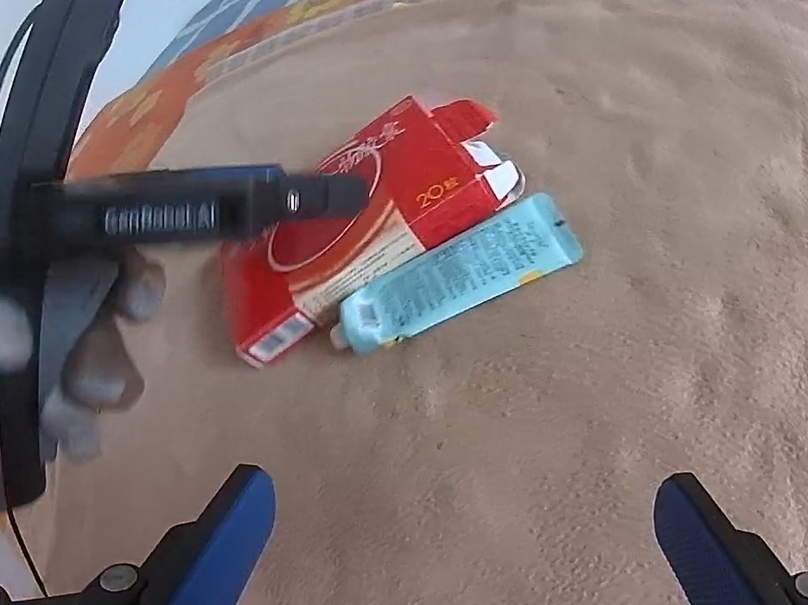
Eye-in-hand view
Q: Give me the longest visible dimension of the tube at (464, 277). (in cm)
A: 10.7 centimetres
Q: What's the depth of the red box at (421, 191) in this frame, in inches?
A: 8.7 inches
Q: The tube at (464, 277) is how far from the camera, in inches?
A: 8.6 inches
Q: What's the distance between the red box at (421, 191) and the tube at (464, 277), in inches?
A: 1.6 inches
